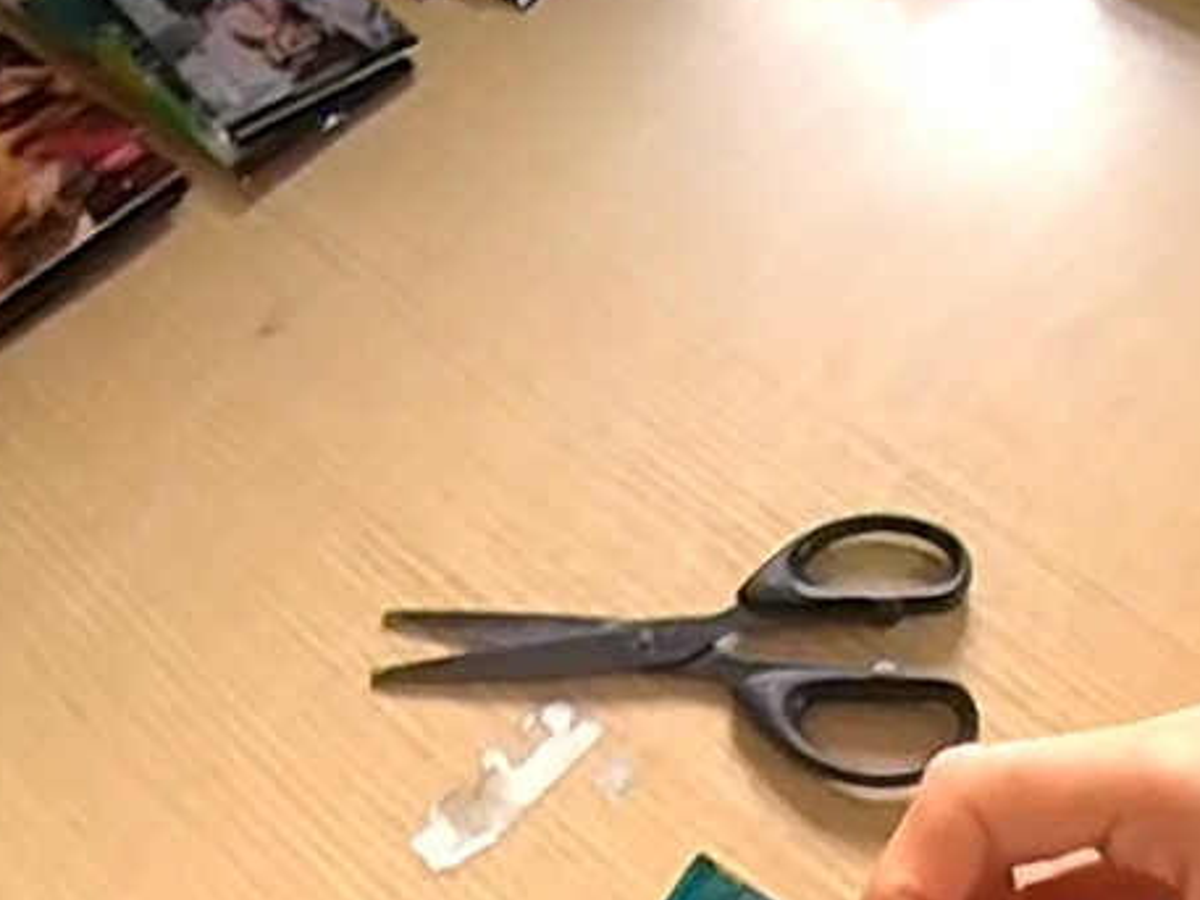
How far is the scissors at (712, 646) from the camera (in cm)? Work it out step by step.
Edge pixels: (373, 684), (963, 684)
Real size across the line of sight ~ 15.3 cm
Size in the image = 963 - 373 = 590 px
Focal length ~ 1590 px
Depth = focal length * real size / size in the image = 1590 * 15.3 / 590 = 41.2 cm
